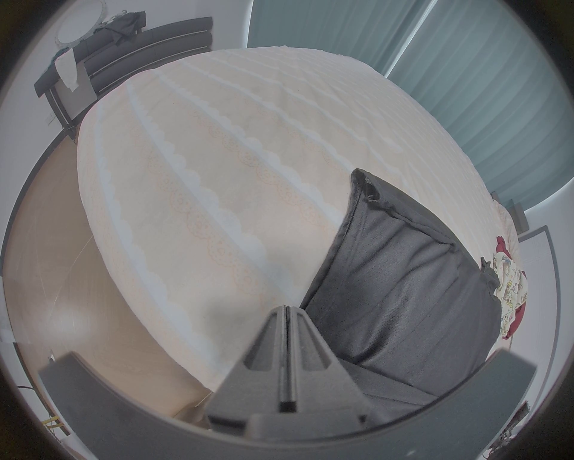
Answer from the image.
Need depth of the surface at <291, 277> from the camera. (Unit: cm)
About 11.9 centimeters
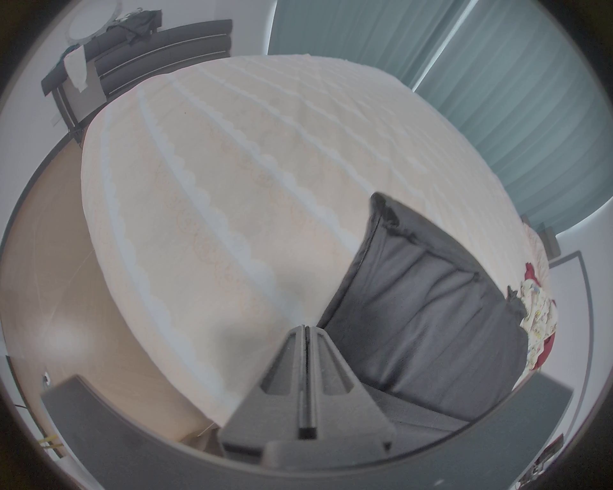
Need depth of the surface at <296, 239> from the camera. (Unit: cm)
About 13.7 centimeters
